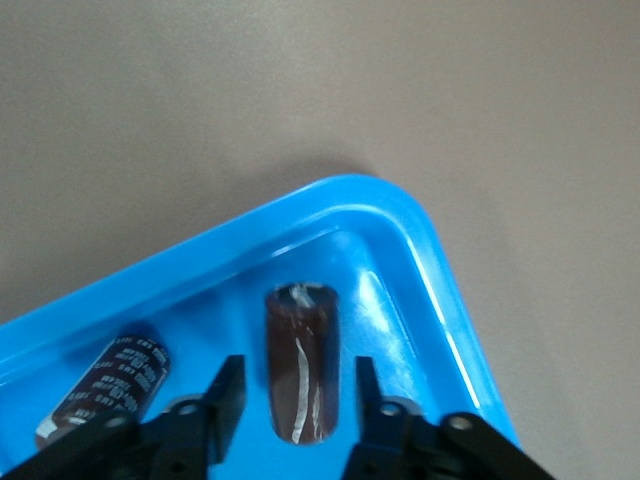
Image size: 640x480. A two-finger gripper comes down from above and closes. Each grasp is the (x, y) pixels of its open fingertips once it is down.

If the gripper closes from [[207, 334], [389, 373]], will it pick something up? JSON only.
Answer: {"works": true}

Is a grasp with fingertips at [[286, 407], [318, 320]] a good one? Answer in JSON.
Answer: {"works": false, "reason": "finger_hits_object"}

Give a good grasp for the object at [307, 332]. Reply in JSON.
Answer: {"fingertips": [[242, 345], [359, 339]]}

